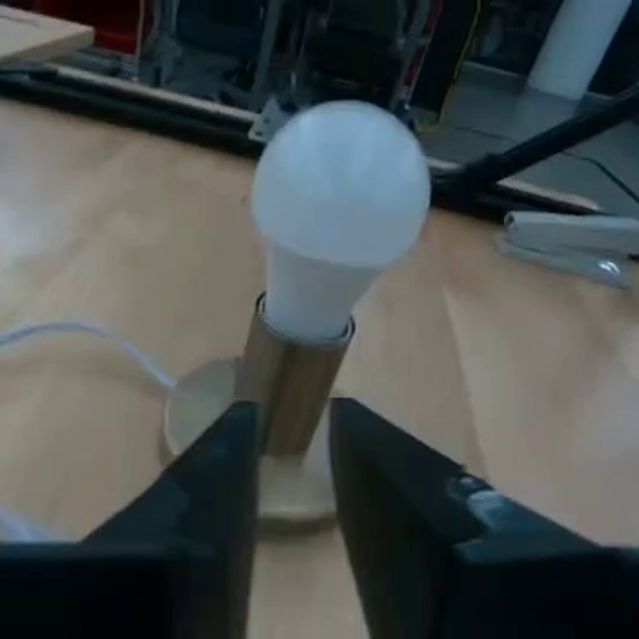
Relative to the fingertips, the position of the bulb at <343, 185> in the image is higher.
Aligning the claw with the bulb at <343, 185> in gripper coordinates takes 2 cm right and 4 cm up.
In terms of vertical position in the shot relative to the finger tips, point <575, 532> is further down.
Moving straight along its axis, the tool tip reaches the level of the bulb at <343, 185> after 8 cm.
